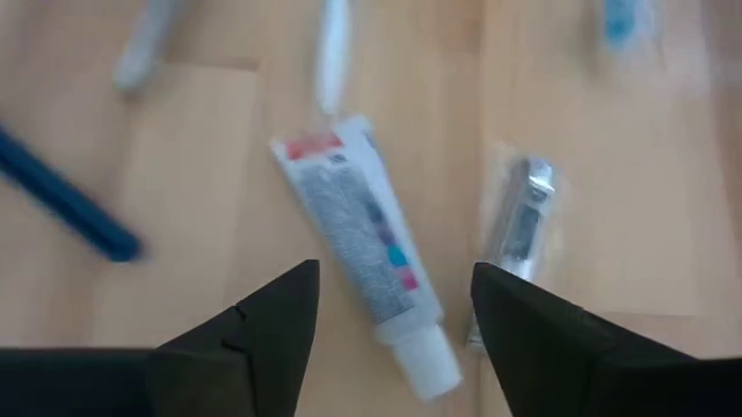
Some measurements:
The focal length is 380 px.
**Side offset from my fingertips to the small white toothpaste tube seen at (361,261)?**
Left: 13 mm.

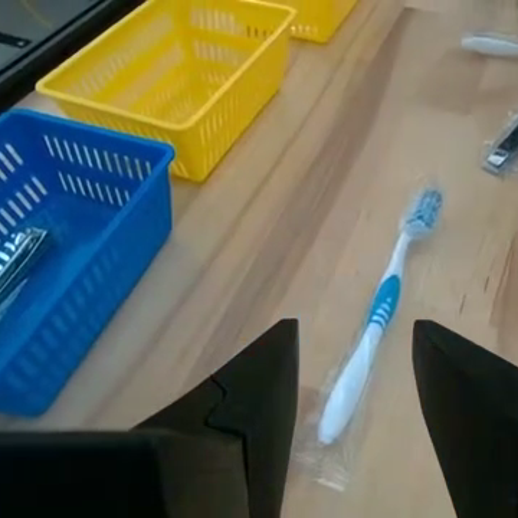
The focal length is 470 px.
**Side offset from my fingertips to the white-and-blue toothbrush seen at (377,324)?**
Right: 20 mm.

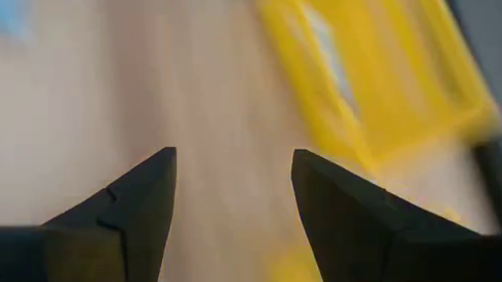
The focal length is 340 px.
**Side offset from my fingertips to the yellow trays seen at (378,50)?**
Right: 122 mm.

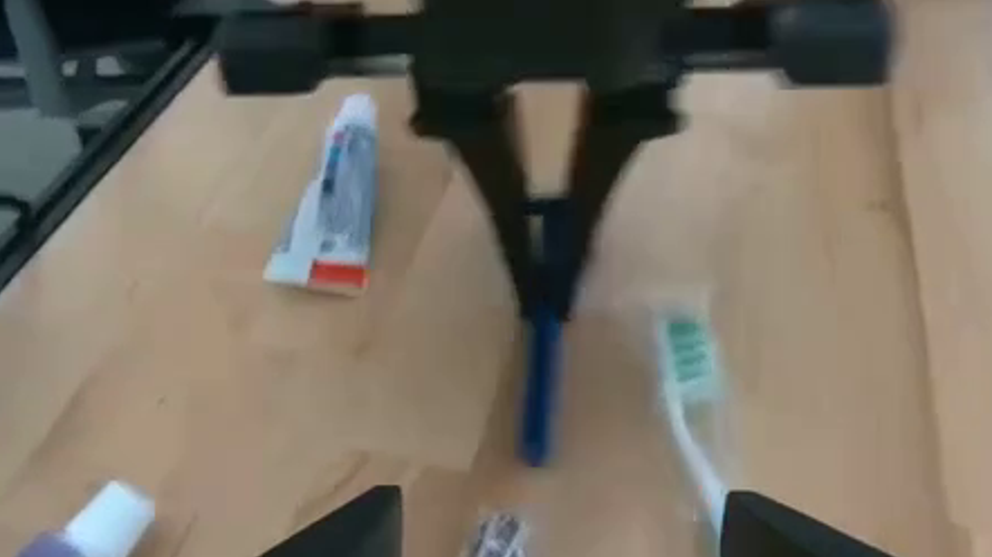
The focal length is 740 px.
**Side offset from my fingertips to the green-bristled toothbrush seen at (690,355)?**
Right: 49 mm.

